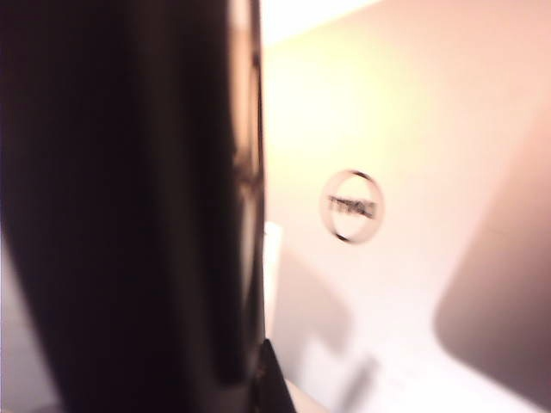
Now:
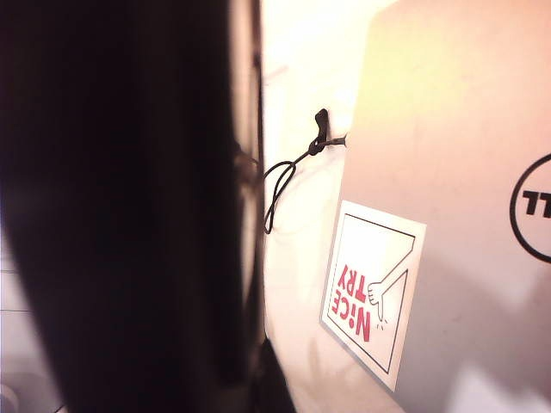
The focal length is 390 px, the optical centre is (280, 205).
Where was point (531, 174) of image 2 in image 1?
[338, 187]
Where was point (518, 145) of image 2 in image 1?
[330, 168]
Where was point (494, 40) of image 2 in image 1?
[314, 97]
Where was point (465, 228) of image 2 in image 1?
[304, 226]
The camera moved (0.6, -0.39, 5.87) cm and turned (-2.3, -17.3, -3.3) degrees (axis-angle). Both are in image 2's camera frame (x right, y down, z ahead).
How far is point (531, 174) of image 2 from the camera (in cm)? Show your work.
Match in image 1: (338, 187)
Lens distortion: small
With the camera's turn undone = (338, 187) rotated by (2.3, 17.3, 3.3) degrees = (470, 176)
Shift in x = 470 - 531 = -61 px
Pixels from centre = 470 - 280 = 190 px
Depth = (focal length * move right - pixels from centre * move ahead) / shift = (390 * 0.6 - 190 * 5.87) / (-61) = (234 - 1115.3) / (-61) = -881.3 / (-61) = 14.4 cm
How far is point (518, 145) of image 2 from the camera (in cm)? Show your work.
Match in image 1: (330, 168)
Lens distortion: small
With the camera's turn undone = (330, 168) rotated by (2.3, 17.3, 3.3) degrees = (462, 155)
Shift in x = 462 - 518 = -56 px
Pixels from centre = 462 - 280 = 182 px
Depth = (focal length * move right - pixels from centre * move ahead) / shift = (390 * 0.6 - 182 * 5.87) / (-56) = (234 - 1068.34) / (-56) = -834.34 / (-56) = 14.9 cm
